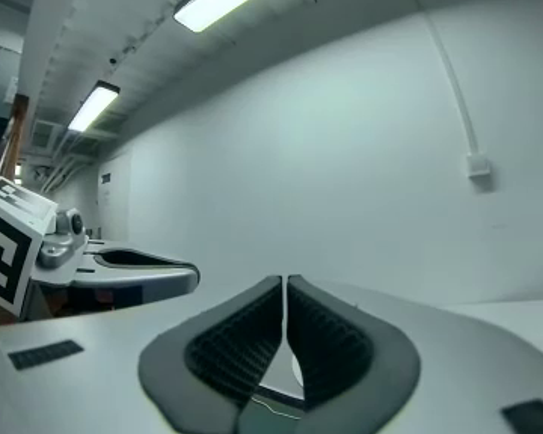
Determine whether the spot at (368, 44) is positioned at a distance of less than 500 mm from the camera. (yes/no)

no

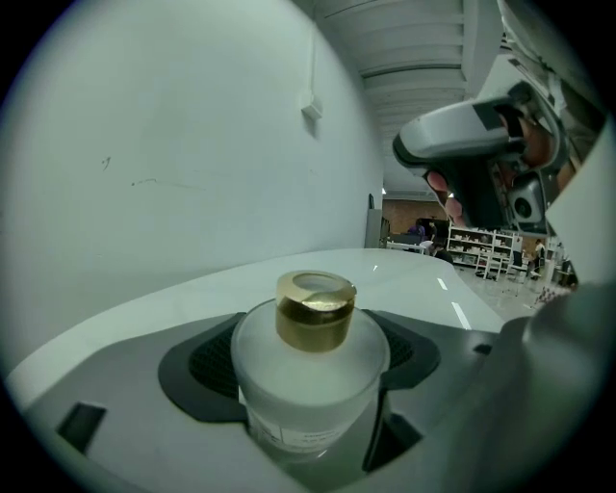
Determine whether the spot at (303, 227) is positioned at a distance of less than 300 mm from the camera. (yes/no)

no

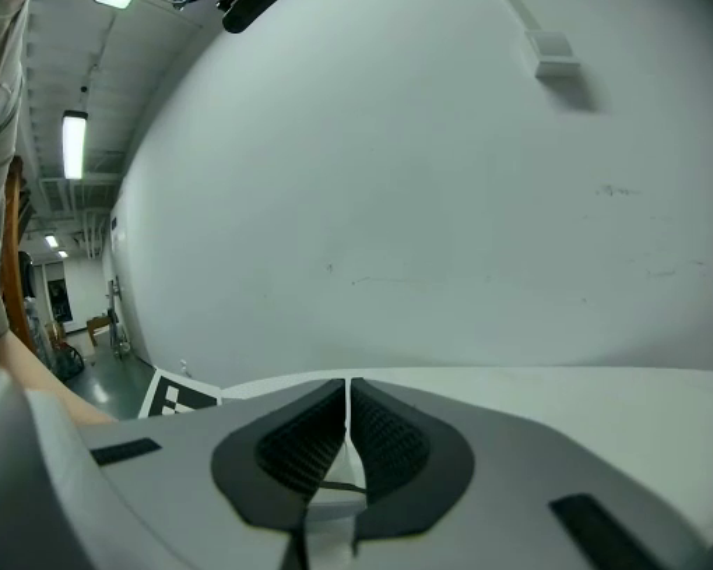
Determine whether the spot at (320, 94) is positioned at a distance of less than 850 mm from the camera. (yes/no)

yes

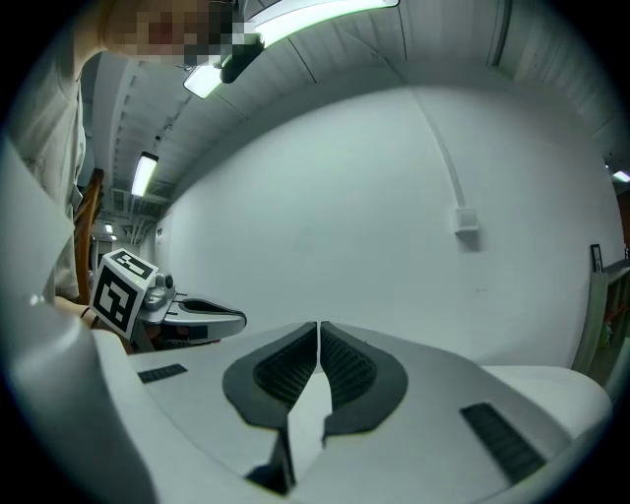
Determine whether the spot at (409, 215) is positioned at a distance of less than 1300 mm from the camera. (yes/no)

yes

